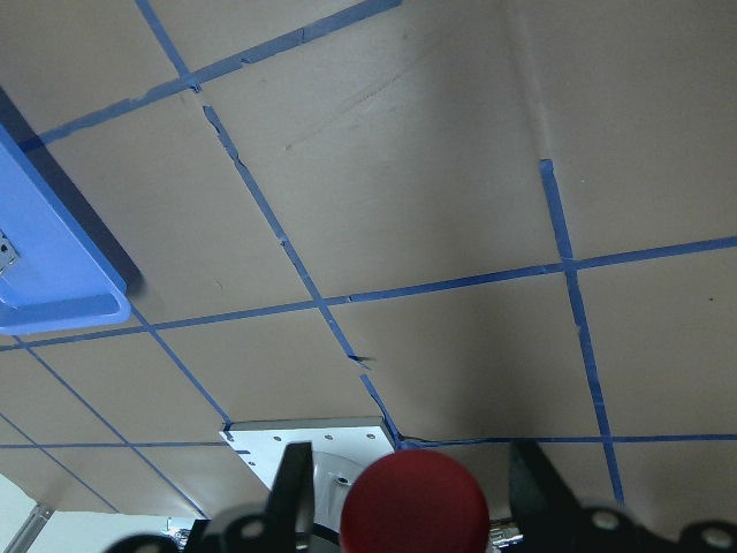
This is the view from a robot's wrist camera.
### Can you tell how much farther the camera is from the red cap seen at column 416, row 507 than from point column 564, row 509?
A) 24 mm B) 46 mm C) 7 mm D) 13 mm
A

### Tell me how far into the scene point column 185, row 19 sits, measured from the camera.
A) 384 mm B) 767 mm
A

### Tell me which of point column 407, row 188 and point column 31, row 489 is more distant from the lens.
A) point column 407, row 188 B) point column 31, row 489
B

